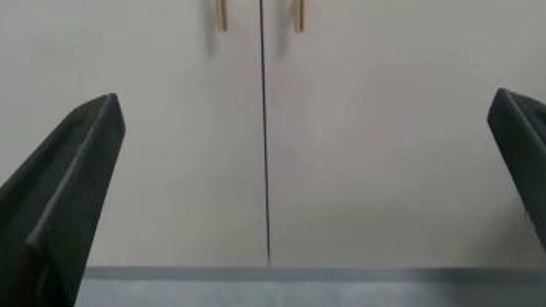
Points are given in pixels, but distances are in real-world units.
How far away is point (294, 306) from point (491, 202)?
38.0 centimetres

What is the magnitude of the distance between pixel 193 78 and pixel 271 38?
107 millimetres

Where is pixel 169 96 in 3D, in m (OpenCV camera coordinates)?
(-0.129, -0.070, 0.608)

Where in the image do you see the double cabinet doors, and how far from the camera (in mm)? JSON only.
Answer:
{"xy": [260, 48], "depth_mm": 561}

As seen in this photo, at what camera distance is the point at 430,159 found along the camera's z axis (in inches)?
26.50

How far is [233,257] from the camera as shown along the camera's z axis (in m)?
0.817

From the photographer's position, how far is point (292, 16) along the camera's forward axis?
534 millimetres

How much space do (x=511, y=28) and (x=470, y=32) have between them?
0.045 metres

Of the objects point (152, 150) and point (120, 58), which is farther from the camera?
point (152, 150)

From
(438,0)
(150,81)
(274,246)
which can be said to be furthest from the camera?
(274,246)

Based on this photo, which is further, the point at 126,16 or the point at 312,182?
the point at 312,182

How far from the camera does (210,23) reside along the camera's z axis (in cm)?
54.2

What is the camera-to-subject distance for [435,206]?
73.5cm

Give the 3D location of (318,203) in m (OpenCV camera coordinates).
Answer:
(0.065, 0.072, 0.733)

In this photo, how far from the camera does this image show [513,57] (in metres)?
0.566

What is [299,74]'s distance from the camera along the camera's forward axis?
58.4 cm

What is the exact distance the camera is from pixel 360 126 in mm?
636

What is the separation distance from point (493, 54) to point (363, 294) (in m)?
0.509
